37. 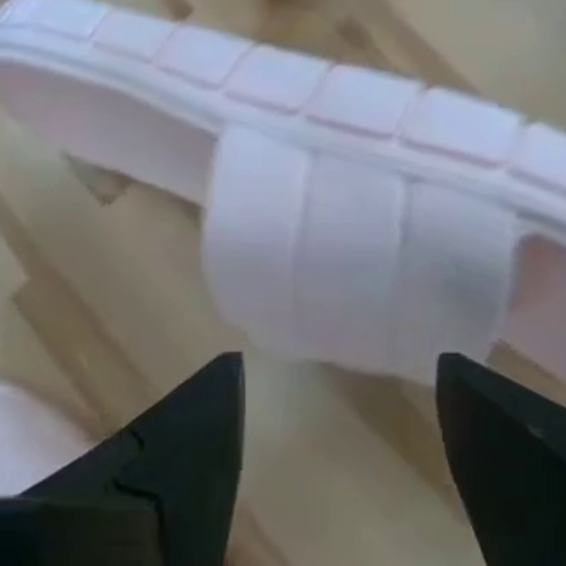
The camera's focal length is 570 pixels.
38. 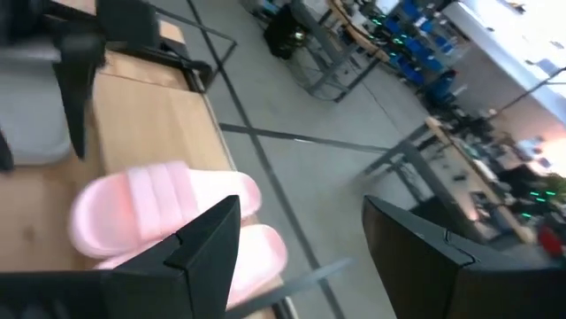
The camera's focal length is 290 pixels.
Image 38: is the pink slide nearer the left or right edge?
Left
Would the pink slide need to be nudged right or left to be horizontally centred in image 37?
Left
